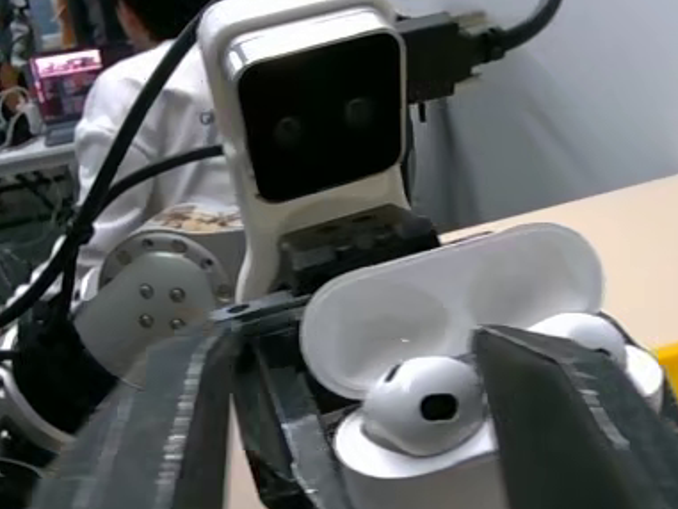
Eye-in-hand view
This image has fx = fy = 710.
From the look of it, point <556, 280> is 12.5 centimetres from the camera.
From the look of it, point <351, 358> is 11.9 centimetres from the camera.
From the look of it, point <417, 43> is 18.0 centimetres from the camera.
From the look of it, point <390, 194> is 18.0 centimetres from the camera.
From the look of it, point <351, 196> is 17.7 centimetres from the camera.
From the look of it, point <474, 355> is 10.5 centimetres from the camera.
The z-distance from the camera to point <520, 274> is 12.2 centimetres.
